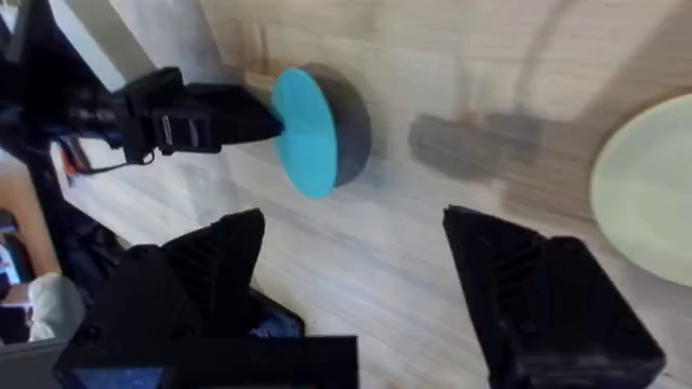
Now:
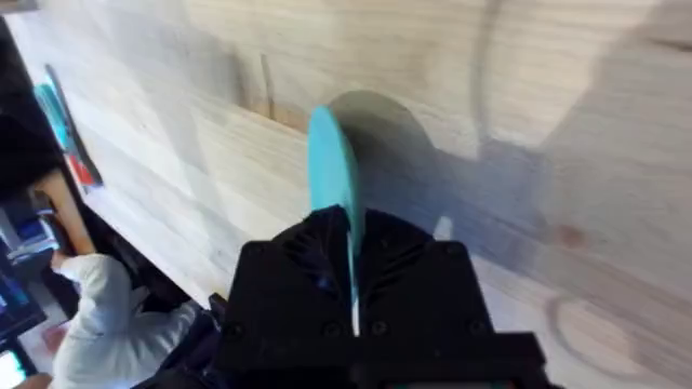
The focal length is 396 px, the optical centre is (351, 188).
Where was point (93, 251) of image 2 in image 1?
[51, 268]
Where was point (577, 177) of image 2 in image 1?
[470, 76]
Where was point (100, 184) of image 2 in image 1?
[88, 172]
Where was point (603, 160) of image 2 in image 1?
[482, 61]
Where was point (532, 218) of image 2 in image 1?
[447, 112]
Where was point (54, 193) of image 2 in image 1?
[18, 209]
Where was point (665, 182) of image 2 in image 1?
[515, 69]
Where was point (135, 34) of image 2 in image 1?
[150, 19]
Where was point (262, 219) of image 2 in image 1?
[251, 167]
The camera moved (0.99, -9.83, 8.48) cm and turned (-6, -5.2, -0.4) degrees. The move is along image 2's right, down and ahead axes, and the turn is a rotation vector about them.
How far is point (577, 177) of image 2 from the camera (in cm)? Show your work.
Match in image 1: (470, 76)
Lens distortion: small
Corrected for the turn = (470, 76) rotated by (6, 5.2, 0.4) degrees = (517, 26)
Parallax in y = 26 - 177 = -151 px
Pixels from centre = 26 - 188 = -162 px
Depth = (focal length * move down - pixels from centre * move ahead) / parallax = (396 * (-9.83) - (-162) * 8.48) / (-151) = (-3892.68 - (-1373.76)) / (-151) = -2518.92 / (-151) = 16.7 cm
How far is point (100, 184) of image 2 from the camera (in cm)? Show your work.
Match in image 1: (88, 172)
Lens distortion: small
Corrected for the turn = (88, 172) rotated by (6, 5.2, 0.4) degrees = (135, 130)
Parallax in y = 130 - 184 = -54 px
Pixels from centre = 130 - 188 = -58 px
Depth = (focal length * move down - pixels from centre * move ahead) / parallax = (396 * (-9.83) - (-58) * 8.48) / (-54) = (-3892.68 - (-491.84)) / (-54) = -3400.84 / (-54) = 63.0 cm
